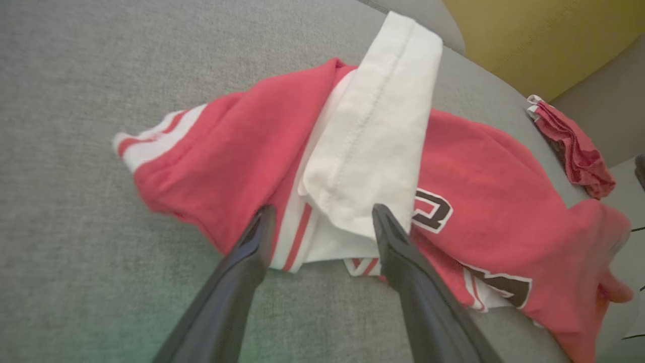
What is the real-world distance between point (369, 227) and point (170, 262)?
83mm

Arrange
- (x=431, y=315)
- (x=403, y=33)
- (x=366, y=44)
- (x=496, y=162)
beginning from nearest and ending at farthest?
(x=431, y=315) < (x=403, y=33) < (x=496, y=162) < (x=366, y=44)

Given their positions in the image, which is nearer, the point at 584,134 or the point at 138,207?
the point at 138,207

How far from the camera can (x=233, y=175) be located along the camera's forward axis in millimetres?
93

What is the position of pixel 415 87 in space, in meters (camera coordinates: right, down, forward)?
(0.048, -0.054, 0.126)

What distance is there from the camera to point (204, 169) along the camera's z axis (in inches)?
3.38

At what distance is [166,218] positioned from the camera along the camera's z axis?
0.10 m

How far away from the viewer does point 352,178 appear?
11.3cm

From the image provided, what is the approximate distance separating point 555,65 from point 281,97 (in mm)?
821

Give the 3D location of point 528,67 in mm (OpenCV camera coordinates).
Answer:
(513, -311, 587)

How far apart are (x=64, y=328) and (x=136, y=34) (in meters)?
0.14

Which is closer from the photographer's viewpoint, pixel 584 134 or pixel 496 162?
pixel 496 162

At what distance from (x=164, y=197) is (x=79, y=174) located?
43 millimetres

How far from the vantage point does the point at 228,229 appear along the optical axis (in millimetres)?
92

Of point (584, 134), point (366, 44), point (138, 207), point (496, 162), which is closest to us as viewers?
point (138, 207)

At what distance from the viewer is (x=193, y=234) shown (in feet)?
0.33

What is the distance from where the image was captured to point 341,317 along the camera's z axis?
4.53 inches

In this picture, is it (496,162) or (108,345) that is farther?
(496,162)

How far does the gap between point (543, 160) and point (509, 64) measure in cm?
41.9

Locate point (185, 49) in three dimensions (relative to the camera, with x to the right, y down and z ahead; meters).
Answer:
(-0.076, -0.079, 0.134)

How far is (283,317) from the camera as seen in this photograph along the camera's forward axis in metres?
0.10

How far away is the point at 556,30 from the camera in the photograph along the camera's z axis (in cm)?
51.0

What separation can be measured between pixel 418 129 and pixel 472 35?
2.428 ft
